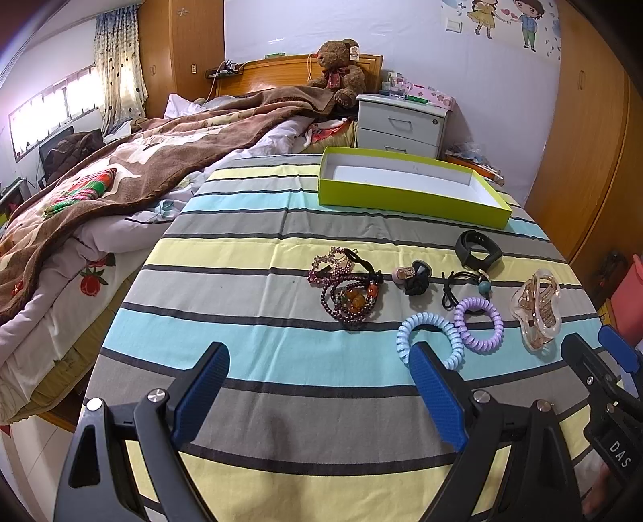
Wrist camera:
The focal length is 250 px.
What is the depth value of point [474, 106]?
Depth: 91.0 cm.

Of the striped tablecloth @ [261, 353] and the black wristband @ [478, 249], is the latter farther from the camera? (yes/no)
Yes.

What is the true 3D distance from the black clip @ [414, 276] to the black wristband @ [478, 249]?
About 12.3 cm apart.

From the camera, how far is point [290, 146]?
71.0 cm from the camera.

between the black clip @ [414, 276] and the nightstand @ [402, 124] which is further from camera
It's the nightstand.

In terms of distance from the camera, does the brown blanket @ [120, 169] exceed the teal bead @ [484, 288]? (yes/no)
Yes.

